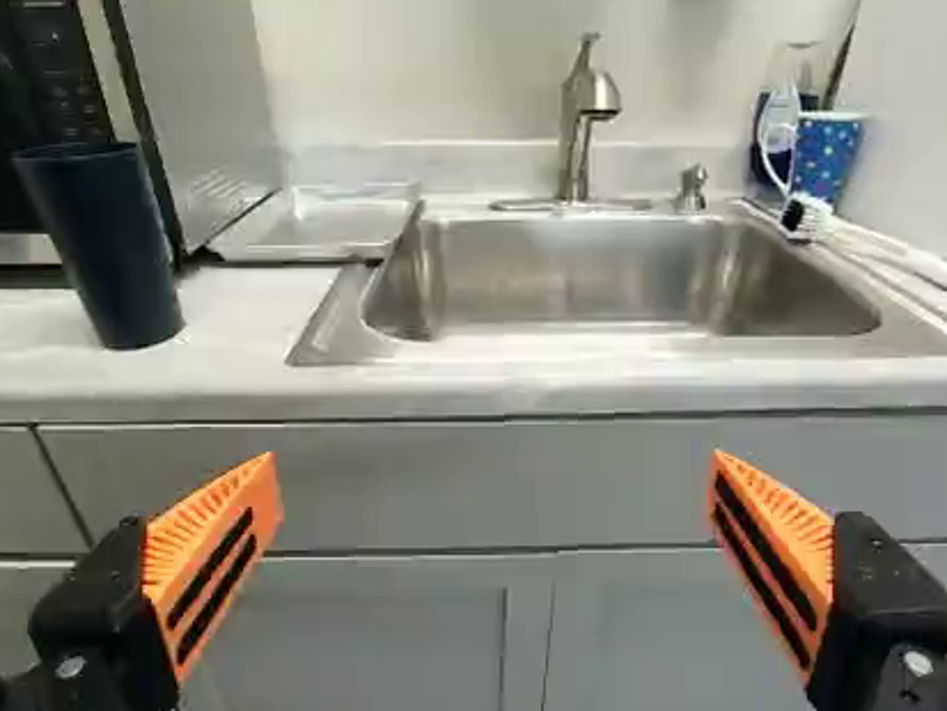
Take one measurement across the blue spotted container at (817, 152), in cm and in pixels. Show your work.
Real size ≈ 7.6 cm
Edge pixels: (797, 149), (853, 160)
Size in the image = √((853 - 797)² + (160 - 149)²) = 57 px
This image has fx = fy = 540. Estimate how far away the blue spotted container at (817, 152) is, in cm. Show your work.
Distance from the camera = focal length · real size / size in the image = 540 · 7.6 / 57 = 72.0 cm
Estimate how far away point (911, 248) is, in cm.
59.3
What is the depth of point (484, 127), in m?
0.871
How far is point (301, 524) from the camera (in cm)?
47.3
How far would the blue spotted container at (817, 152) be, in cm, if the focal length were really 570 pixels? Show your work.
Distance from the camera = focal length · real size / size in the image = 570 · 7.6 / 57 = 76.0 cm
